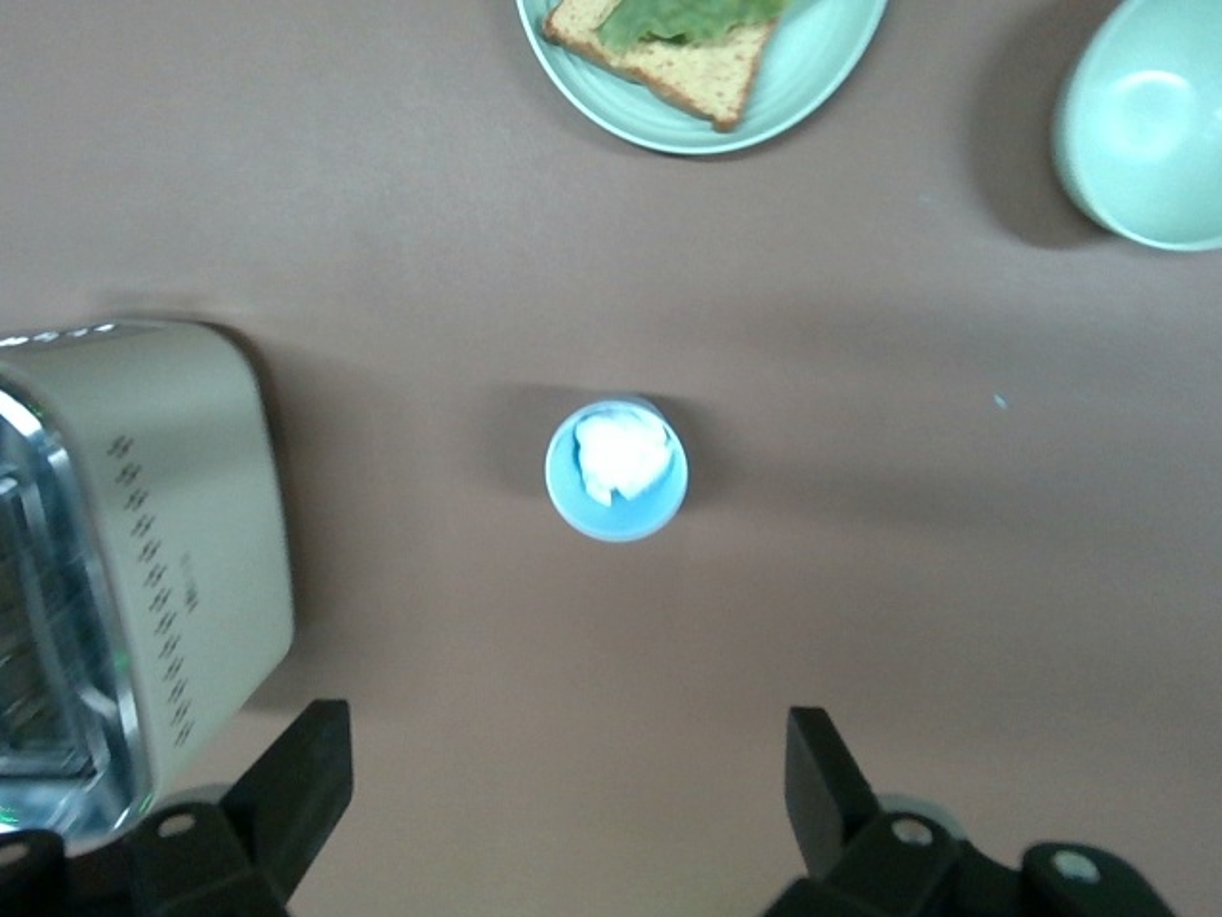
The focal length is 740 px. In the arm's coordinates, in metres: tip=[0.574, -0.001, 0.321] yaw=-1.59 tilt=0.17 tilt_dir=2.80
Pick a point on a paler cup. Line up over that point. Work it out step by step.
Paler cup: pixel (615, 469)
Spot straight below the gripper: (625, 449)
Gap right in the image ≈ -0.006 m
Gap up in the image ≈ -0.012 m
Image right, in the arm's axes = (cos(yaw), sin(yaw)) = (cos(-1.59), sin(-1.59)) = (-0.019, -1.000)
Image up, in the arm's axes = (-sin(yaw), cos(yaw)) = (1.000, -0.019)
Move = gap right · image right + gap up · image up = -0.006 · (-0.019, -1.000) + (-0.012) · (1.000, -0.019) = (-0.012, 0.006) m
New position = tip + move = (0.574, -0.001) + (-0.012, 0.006) = (0.562, 0.005) m
Distance to move = √((-0.012)² + 0.006²) = 0.013 m
Already lined up (within 0.02 m)? 0.013 < 0.02, so yes
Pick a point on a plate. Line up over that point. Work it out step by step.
Plate: pixel (841, 60)
Spot straight below the gripper: (625, 449)
Gap right in the image ≈ 0.119 m
Gap up in the image ≈ 0.212 m
Image right, in the arm's axes = (cos(yaw), sin(yaw)) = (cos(-1.59), sin(-1.59)) = (-0.019, -1.000)
Image up, in the arm's axes = (-sin(yaw), cos(yaw)) = (1.000, -0.019)
Move = gap right · image right + gap up · image up = 0.119 · (-0.019, -1.000) + 0.212 · (1.000, -0.019) = (0.210, -0.123) m
New position = tip + move = (0.574, -0.001) + (0.210, -0.123) = (0.784, -0.124) m
Distance to move = √(0.210² + (-0.123)²) = 0.243 m
Already lined up (within 0.02 m)? 0.243 ≥ 0.02, so no
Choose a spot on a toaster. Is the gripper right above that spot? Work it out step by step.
Toaster: pixel (115, 574)
Spot straight below the gripper: (625, 449)
Gap right in the image ≈ -0.230 m
Gap up in the image ≈ -0.026 m
Image right, in the arm's axes = (cos(yaw), sin(yaw)) = (cos(-1.59), sin(-1.59)) = (-0.019, -1.000)
Image up, in the arm's axes = (-sin(yaw), cos(yaw)) = (1.000, -0.019)
Move = gap right · image right + gap up · image up = -0.230 · (-0.019, -1.000) + (-0.026) · (1.000, -0.019) = (-0.022, 0.230) m
New position = tip + move = (0.574, -0.001) + (-0.022, 0.230) = (0.552, 0.229) m
Distance to move = √((-0.022)² + 0.230²) = 0.231 m
Lined up (within 0.02 m)? 0.231 ≥ 0.02, so no
